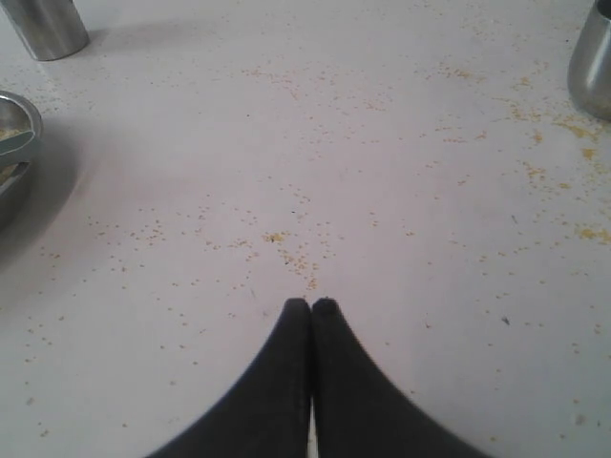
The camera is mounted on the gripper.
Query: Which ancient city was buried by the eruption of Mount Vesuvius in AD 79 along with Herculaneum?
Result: Pompeii was buried along with Herculaneum by the eruption of Mount Vesuvius in AD 79.
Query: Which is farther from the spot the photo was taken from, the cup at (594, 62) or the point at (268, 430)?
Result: the cup at (594, 62)
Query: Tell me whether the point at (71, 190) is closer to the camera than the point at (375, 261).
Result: no
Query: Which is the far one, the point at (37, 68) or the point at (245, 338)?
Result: the point at (37, 68)
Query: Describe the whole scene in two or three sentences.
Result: A pale, worn surface marked with scattered yellowish-brown and dark specks fills most of the view. Shiny metal containers are partly visible at the left edge and in the top corners. A dark, pointed gripper reaches in from the bottom centre.
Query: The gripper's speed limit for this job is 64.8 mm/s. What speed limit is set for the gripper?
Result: 64.8 mm/s
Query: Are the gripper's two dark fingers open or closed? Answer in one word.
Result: Closed
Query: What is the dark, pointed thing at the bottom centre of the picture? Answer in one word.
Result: Gripper
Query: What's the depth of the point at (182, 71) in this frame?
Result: approximately 48.0 cm
